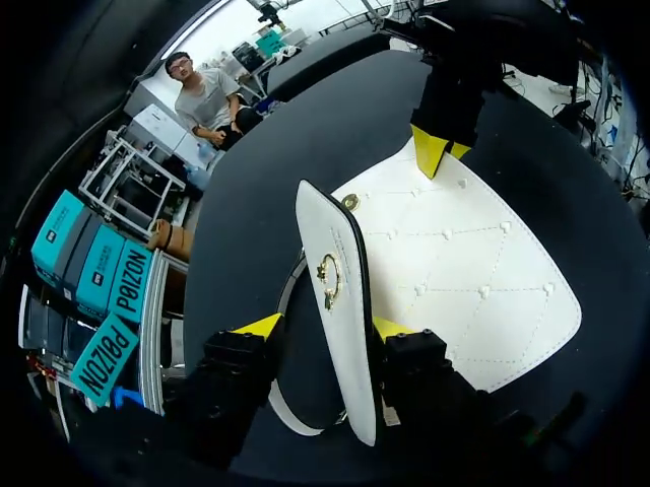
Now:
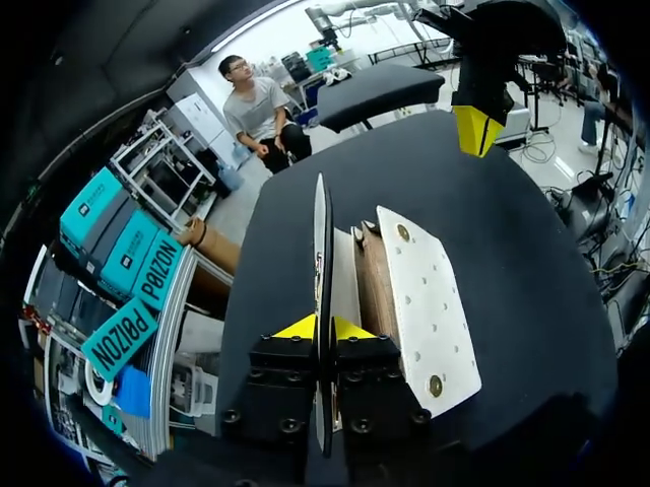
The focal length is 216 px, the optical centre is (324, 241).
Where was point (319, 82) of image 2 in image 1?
[272, 66]
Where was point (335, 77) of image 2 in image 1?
[284, 54]
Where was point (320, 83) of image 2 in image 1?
[272, 66]
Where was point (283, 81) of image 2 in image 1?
[237, 73]
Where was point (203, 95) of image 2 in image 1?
[160, 104]
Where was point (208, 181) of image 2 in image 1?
[179, 187]
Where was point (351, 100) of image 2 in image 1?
[299, 68]
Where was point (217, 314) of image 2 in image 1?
hidden
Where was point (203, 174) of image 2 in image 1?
[172, 181]
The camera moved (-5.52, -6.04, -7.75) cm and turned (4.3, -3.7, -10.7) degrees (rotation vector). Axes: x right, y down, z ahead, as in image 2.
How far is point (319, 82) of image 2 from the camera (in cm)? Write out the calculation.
In image 1: (272, 66)
Lens distortion: too large to triangulate
Estimated depth ≈ 348.3 cm
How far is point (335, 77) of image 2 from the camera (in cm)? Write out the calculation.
In image 1: (284, 54)
Lens distortion: too large to triangulate
Estimated depth ≈ 151.1 cm
